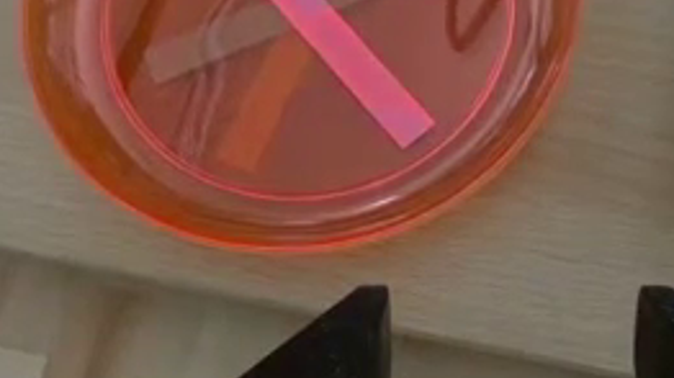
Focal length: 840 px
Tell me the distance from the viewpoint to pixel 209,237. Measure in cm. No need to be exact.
22cm.
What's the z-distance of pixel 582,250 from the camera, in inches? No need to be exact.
9in.
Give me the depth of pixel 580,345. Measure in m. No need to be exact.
0.21m.
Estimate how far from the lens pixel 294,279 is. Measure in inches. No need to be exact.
9in.
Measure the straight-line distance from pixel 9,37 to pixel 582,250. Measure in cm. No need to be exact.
18cm.
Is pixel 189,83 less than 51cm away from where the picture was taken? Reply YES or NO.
YES.
